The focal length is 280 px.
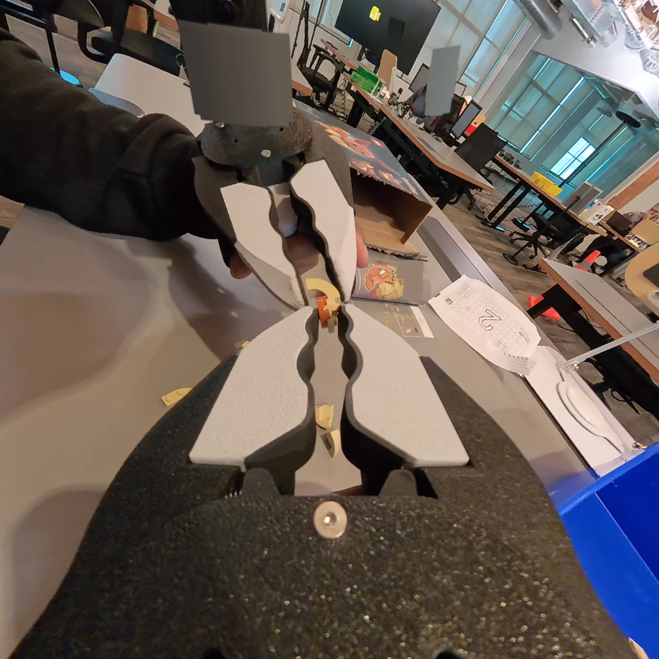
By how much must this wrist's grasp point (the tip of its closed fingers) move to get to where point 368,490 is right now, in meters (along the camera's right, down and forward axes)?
(0.030, 0.134, 0.069)

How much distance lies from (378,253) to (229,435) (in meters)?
0.415

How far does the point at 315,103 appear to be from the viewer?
386.3 cm

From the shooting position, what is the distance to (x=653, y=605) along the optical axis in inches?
9.98

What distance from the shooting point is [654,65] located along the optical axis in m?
4.232

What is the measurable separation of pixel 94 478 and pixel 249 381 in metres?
0.145

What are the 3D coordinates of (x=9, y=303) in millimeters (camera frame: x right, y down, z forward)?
(-220, -18, 190)

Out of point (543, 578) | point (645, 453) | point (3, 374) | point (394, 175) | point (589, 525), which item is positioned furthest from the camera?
point (394, 175)

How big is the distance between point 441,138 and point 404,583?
162.63 inches

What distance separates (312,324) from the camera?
0.119 m

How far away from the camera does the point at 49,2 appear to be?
0.341 metres

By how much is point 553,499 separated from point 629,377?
177.9 cm

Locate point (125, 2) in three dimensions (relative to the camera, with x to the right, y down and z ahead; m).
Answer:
(-0.955, -1.530, 1.294)

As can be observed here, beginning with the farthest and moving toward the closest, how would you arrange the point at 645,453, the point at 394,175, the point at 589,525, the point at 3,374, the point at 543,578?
the point at 394,175, the point at 589,525, the point at 645,453, the point at 3,374, the point at 543,578

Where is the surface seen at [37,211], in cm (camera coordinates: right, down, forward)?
(-25.7, -10.4, 24.3)

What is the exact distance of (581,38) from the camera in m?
4.730

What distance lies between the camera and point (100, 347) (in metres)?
0.197

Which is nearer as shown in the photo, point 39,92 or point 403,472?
point 403,472

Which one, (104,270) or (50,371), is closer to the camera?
(50,371)

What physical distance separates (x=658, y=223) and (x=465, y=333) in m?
6.415

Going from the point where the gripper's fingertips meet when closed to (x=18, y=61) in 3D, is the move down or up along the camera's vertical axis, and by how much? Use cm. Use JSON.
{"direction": "up", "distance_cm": 20.3}

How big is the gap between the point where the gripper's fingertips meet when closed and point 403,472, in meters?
0.094

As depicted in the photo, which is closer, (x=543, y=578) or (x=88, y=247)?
(x=543, y=578)

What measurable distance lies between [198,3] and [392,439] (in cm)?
19.6

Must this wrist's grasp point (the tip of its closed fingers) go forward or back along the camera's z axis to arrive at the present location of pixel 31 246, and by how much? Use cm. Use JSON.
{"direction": "forward", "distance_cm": 7.7}

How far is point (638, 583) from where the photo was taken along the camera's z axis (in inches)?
10.32

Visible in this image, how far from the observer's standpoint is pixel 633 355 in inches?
46.90
